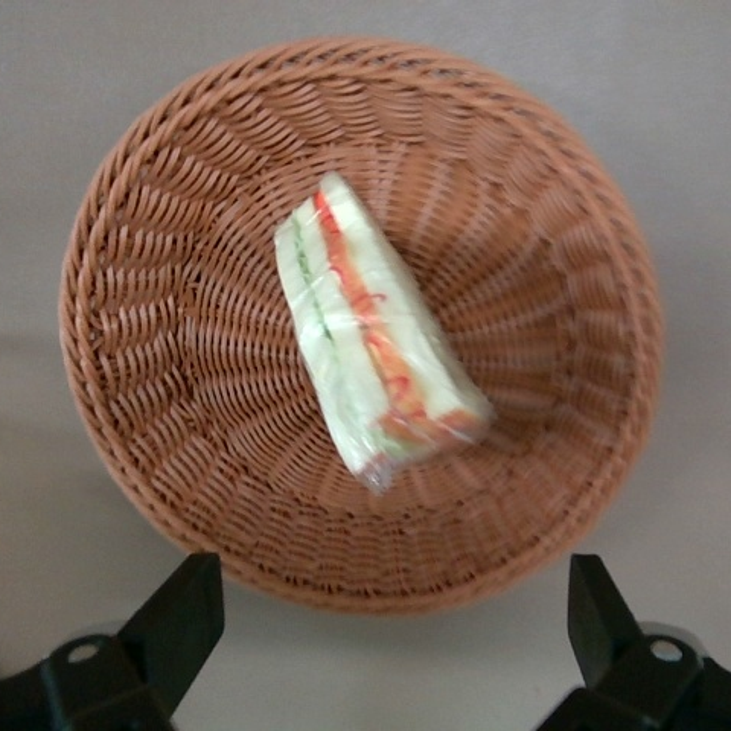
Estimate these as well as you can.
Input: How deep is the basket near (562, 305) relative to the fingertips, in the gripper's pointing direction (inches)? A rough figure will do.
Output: That'd be 6 inches.
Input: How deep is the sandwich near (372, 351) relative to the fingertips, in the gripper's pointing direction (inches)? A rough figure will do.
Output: That'd be 3 inches.
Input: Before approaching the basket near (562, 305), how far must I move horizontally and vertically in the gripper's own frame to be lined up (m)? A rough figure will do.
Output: To line the gripper up with the basket near (562, 305) in its own frame, it should move 0.08 meters right and 0.06 meters up.
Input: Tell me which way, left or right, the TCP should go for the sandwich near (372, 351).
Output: I'm going with left.
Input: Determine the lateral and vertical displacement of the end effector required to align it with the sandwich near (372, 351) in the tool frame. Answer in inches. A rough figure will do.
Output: Move the gripper 1 inch left and 2 inches up.
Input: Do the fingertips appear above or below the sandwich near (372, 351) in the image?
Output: The fingertips appear below the sandwich near (372, 351) in the image.
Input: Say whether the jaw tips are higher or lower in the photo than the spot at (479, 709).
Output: The jaw tips are higher in the photo.
